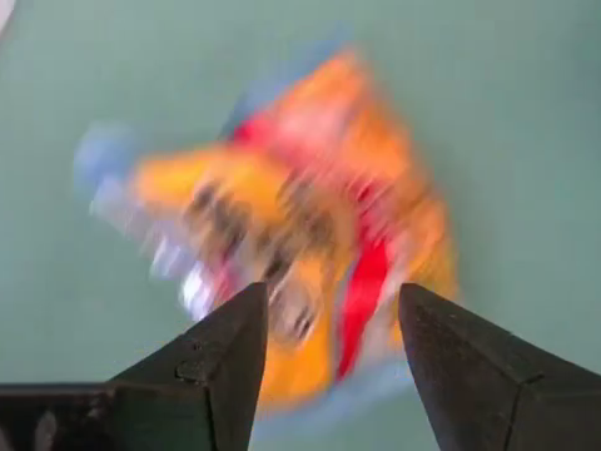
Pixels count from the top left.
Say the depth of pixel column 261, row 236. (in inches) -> about 6.5 inches
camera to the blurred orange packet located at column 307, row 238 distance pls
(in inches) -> about 6.5 inches
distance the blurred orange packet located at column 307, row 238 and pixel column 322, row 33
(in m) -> about 0.089 metres
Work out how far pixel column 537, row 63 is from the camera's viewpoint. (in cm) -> about 17.2 centimetres
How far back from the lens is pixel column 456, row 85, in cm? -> about 17.4 centimetres
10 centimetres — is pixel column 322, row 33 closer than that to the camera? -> no
